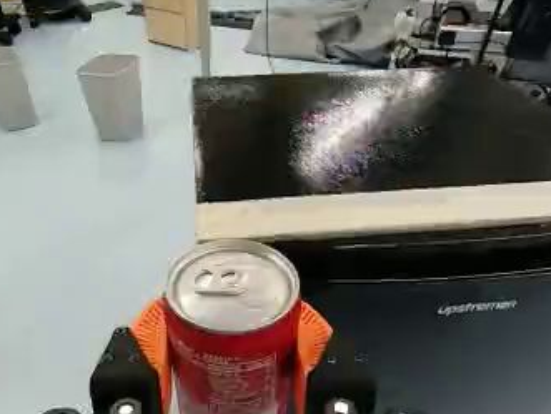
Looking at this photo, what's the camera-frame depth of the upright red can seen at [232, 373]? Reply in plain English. The estimated depth of the upright red can seen at [232, 373] from the camera is 156 mm.
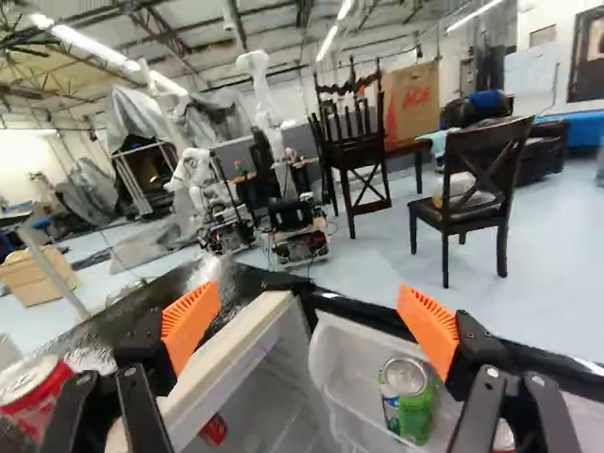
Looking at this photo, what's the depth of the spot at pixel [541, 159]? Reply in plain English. The estimated depth of the spot at pixel [541, 159] from the camera is 2271 mm.
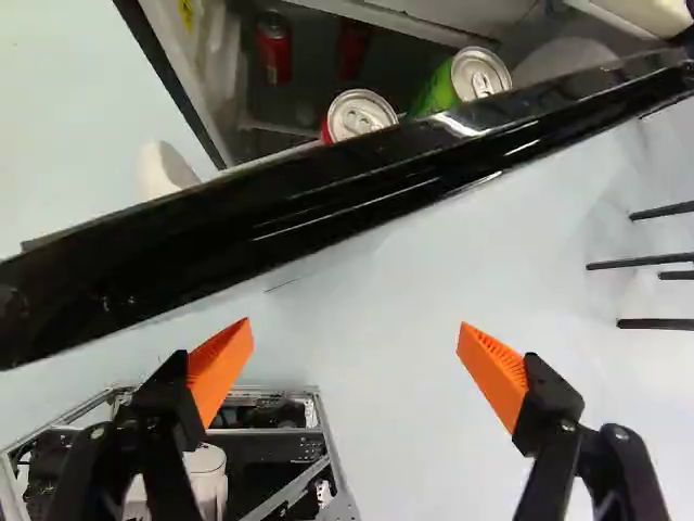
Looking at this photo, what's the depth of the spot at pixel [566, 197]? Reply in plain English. The estimated depth of the spot at pixel [566, 197] from the camera is 1205 mm.
